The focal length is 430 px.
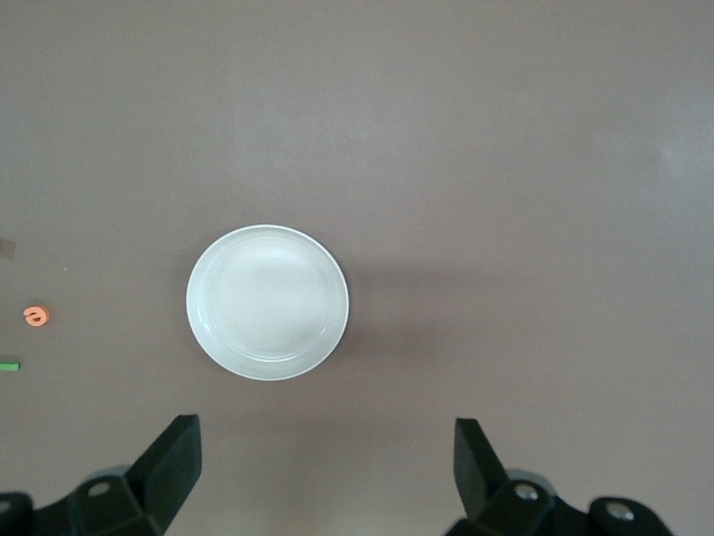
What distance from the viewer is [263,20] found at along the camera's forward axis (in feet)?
1.629

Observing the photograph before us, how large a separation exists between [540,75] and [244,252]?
0.423 meters

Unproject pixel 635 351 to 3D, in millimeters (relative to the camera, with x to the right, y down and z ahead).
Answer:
(380, 112, 590)

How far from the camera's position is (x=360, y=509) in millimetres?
609

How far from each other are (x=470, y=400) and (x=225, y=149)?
455 mm

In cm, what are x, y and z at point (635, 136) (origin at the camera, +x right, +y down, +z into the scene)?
(34.9, -16.8, 54.1)

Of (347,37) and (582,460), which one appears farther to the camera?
(582,460)

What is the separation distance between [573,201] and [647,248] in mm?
123

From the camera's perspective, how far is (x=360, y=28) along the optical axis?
50.3 cm

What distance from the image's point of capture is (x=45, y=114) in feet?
1.645

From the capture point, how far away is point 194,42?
0.497m

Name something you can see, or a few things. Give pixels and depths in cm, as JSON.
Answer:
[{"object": "beige plate", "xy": [269, 302], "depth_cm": 54.9}]

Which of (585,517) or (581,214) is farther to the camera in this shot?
(581,214)

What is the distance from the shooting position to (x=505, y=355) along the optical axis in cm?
58.1

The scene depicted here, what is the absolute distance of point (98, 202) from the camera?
0.522m

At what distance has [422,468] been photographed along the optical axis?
60.2cm

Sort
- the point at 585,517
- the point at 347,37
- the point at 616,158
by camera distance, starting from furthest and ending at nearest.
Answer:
the point at 616,158 → the point at 347,37 → the point at 585,517

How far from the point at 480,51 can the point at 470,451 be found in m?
0.512
